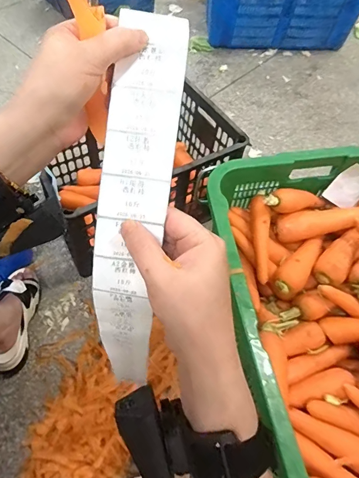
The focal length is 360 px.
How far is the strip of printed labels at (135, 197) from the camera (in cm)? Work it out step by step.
Opposite edges: (155, 13), (115, 376)
Physical size ≈ 29.8 cm
Apparent size = √((155 − 115)² + (376 − 13)²) = 365 px
Distance from the camera = focal length × physical size / apparent size = 360 × 29.8 / 365 = 29.4 cm
